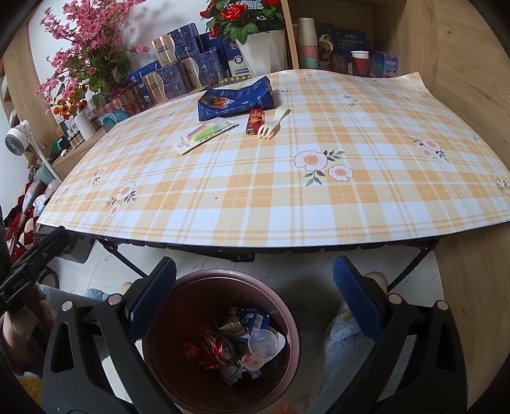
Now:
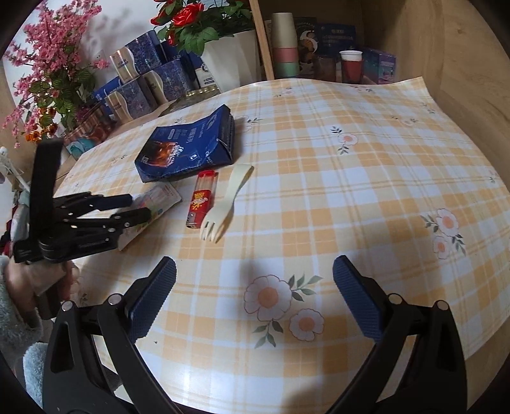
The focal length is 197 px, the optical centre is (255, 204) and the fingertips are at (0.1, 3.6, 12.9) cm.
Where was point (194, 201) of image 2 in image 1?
[251, 120]
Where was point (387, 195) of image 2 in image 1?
[383, 124]
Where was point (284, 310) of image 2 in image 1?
[323, 165]
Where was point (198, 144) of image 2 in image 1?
[247, 97]
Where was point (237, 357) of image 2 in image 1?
[292, 193]
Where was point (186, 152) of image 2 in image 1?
[238, 101]
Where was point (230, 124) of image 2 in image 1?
[271, 88]
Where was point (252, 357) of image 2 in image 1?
[304, 192]
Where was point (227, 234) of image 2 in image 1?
[277, 135]
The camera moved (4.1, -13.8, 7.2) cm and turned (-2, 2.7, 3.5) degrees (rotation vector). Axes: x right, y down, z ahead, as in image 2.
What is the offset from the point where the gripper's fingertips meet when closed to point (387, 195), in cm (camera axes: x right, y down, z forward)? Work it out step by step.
Same point in image 1: (383, 124)
Lens distortion: too large to triangulate
Depth by eye ≈ 18.1 cm
Right of the camera ≈ 14.5 cm
Down from the camera ≈ -0.9 cm
From the fingertips = (right, down, depth) - fingertips = (14.5, -0.9, 18.1) - (0.1, 3.6, 12.9) = (14.4, -4.5, 5.2) cm
Between the fingers? no
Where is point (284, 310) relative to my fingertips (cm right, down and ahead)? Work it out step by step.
Same point in image 1: (323, 165)
Lens distortion: too large to triangulate
Depth by eye ≈ 13.8 cm
Right of the camera ≈ 2.3 cm
Down from the camera ≈ 8.4 cm
From the fingertips = (right, down, depth) - fingertips = (2.3, 8.4, 13.8) - (0.1, 3.6, 12.9) = (2.2, 4.8, 0.9) cm
Between the fingers? no
